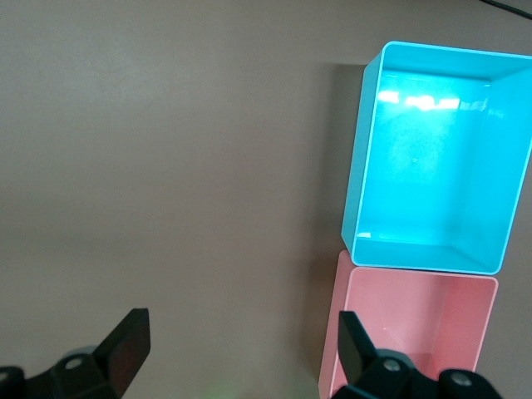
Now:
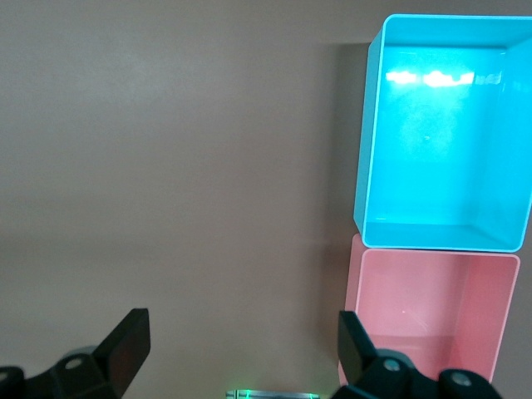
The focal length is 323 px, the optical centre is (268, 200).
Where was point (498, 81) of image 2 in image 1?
[482, 108]
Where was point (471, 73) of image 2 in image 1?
[457, 99]
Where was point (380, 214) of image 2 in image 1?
[367, 232]
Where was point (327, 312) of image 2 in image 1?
[310, 328]
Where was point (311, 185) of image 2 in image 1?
[301, 200]
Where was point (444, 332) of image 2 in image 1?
[422, 350]
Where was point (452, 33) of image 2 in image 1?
[444, 63]
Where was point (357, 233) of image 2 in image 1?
[344, 249]
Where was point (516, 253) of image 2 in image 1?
[495, 276]
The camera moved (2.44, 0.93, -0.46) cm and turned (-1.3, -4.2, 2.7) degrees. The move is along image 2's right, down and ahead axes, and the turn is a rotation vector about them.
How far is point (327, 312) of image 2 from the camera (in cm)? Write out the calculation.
Match in image 1: (310, 328)
Lens distortion: small
Without the rotation = (310, 328) rotated by (1.3, 4.2, -2.7) degrees = (340, 319)
Parallax in x = 340 - 327 = 13 px
Pixels from centre = 340 - 268 = 72 px
Depth = (focal length * move right - pixels from centre * move ahead) / parallax = (323 * 2.44 - 72 * (-0.46)) / 13 = (788.12 - (-33.12)) / 13 = 821.24 / 13 = 63.2 cm
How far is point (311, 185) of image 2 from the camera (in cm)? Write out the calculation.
Match in image 1: (301, 200)
Lens distortion: small
Without the rotation = (301, 200) rotated by (1.3, 4.2, -2.7) degrees = (325, 190)
Parallax in x = 325 - 311 = 14 px
Pixels from centre = 325 - 268 = 57 px
Depth = (focal length * move right - pixels from centre * move ahead) / parallax = (323 * 2.44 - 57 * (-0.46)) / 14 = (788.12 - (-26.22)) / 14 = 814.34 / 14 = 58.2 cm
